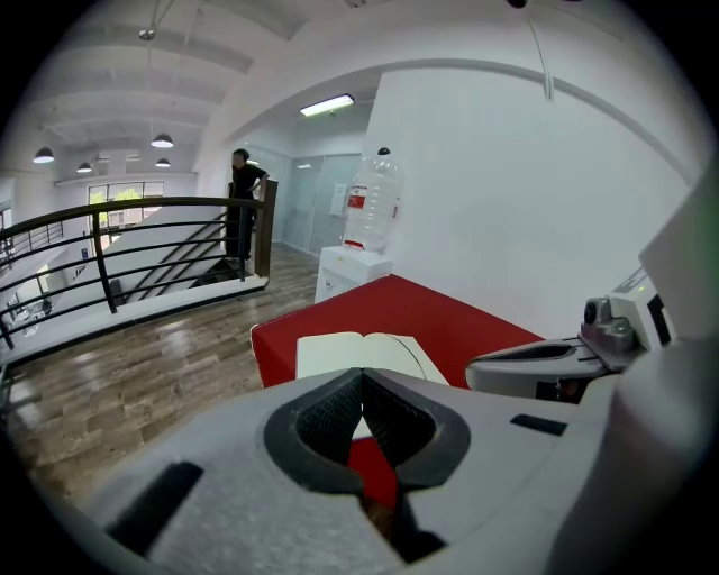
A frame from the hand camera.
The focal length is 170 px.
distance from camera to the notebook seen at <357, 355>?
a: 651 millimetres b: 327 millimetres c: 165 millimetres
b
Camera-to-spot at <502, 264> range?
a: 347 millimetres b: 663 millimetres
b
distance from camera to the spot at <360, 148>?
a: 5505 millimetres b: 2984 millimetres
b
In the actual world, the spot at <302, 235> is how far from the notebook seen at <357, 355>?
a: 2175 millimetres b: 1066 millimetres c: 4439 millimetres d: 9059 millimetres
c
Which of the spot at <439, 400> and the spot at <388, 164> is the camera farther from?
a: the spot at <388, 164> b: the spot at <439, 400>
a
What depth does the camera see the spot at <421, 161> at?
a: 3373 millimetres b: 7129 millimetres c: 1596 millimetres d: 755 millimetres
d
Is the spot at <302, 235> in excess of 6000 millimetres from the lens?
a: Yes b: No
b
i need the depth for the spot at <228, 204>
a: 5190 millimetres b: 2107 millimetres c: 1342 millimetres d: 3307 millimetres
c
